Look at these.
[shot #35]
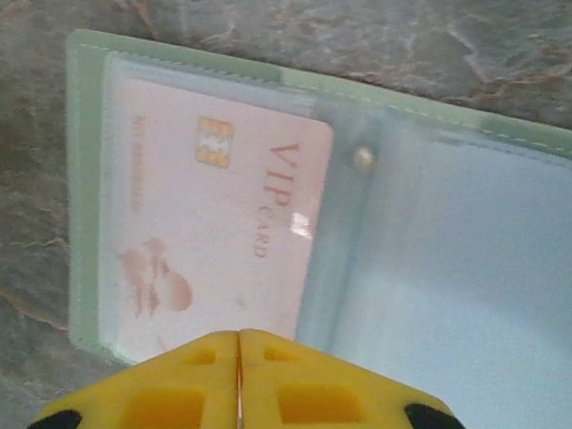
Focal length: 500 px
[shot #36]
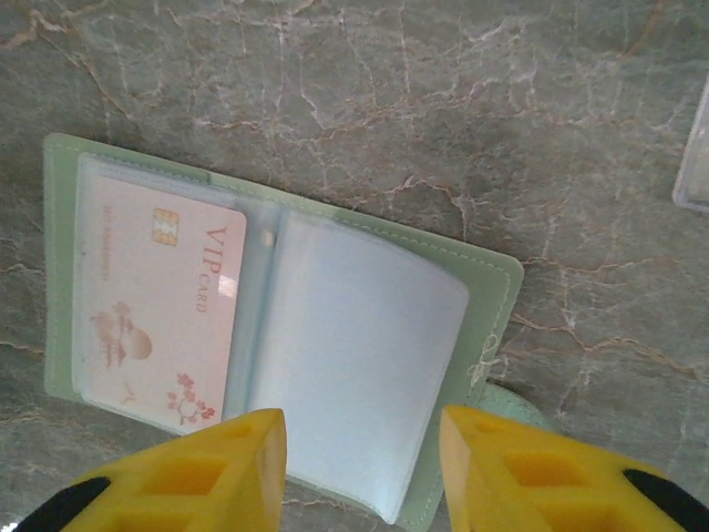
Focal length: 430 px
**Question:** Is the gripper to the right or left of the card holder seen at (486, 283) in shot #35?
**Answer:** Left

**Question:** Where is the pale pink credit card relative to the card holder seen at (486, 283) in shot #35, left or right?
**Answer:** Left

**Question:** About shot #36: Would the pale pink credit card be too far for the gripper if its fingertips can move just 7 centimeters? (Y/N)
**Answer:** Y

